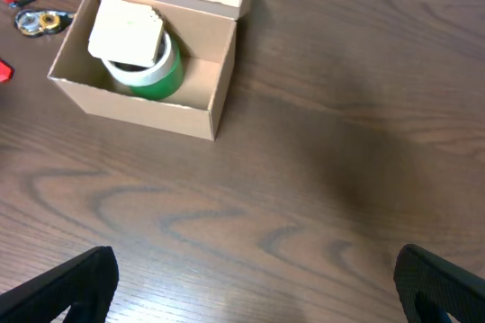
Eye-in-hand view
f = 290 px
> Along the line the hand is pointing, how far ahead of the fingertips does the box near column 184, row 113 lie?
25.9 cm
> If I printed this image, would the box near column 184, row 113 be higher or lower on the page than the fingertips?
Higher
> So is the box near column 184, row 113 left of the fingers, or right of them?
Left
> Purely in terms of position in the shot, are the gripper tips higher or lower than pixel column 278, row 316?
Higher
